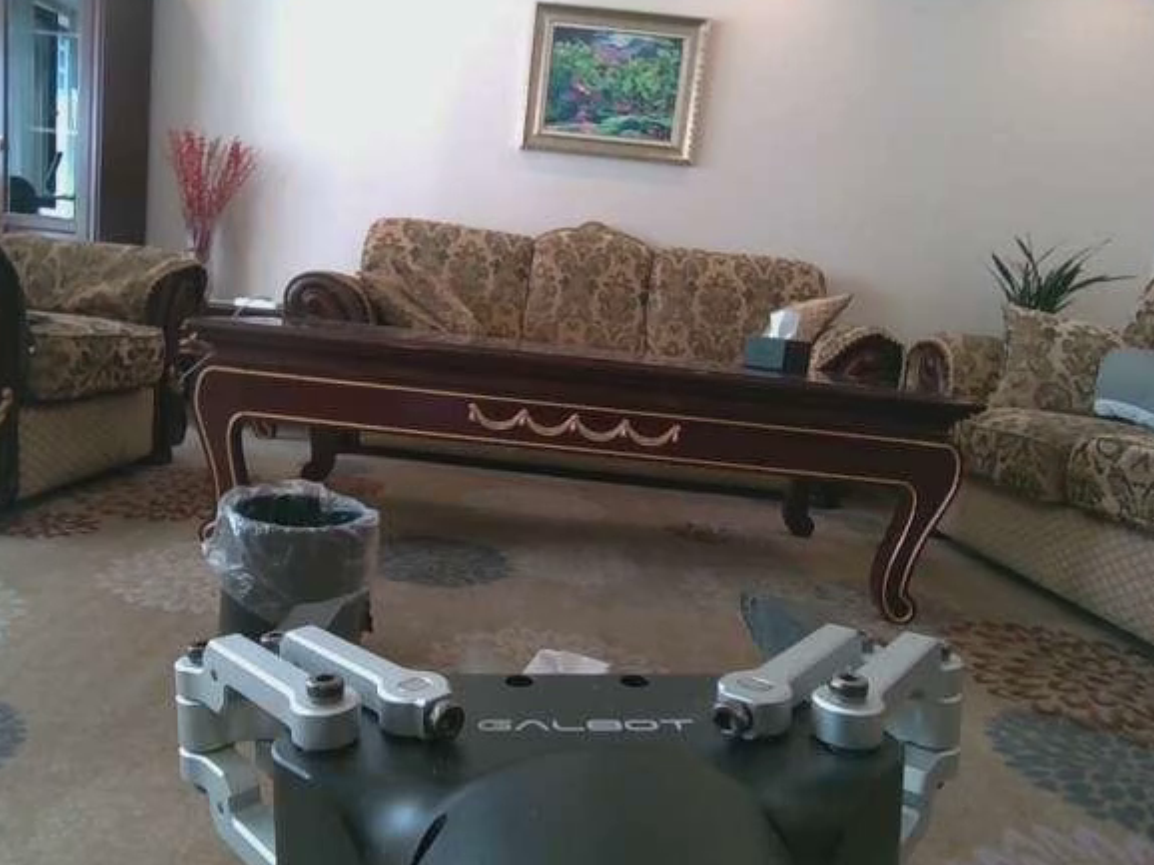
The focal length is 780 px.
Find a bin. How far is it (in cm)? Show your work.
Position in the image: (294, 558)
Edges: (204, 556), (375, 560)
Apparent size = sqrt((375 - 204)^2 + (560 - 556)^2) = 171 px
True size ≈ 24.6 cm
Depth = focal length * true size / apparent size = 780 * 24.6 / 171 = 112.2 cm
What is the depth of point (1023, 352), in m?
2.339
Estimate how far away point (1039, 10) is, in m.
3.416
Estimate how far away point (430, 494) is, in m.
2.419
